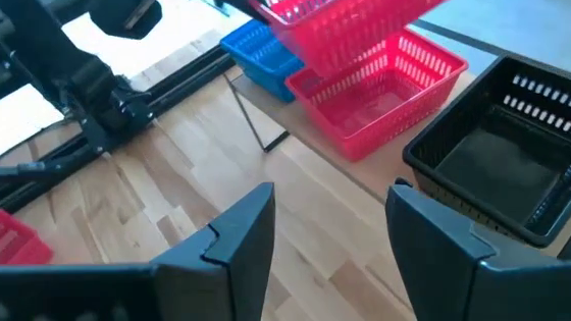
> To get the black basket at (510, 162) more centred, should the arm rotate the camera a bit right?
yes
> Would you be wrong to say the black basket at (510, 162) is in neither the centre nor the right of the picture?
yes
